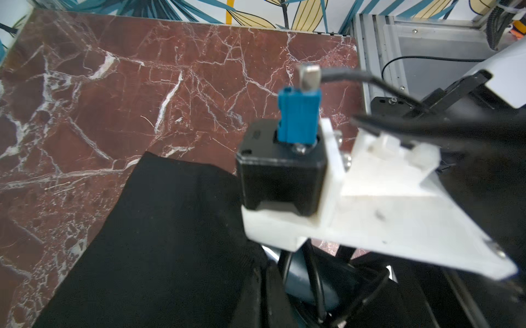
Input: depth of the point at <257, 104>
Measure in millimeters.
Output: 352 millimeters
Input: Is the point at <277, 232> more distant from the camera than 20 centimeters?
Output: no
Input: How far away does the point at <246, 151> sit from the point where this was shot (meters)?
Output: 0.066 meters
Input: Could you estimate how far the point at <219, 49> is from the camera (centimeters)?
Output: 38.5 centimeters
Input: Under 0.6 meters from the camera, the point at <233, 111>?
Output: yes
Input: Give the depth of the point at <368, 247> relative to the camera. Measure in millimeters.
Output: 66 millimeters
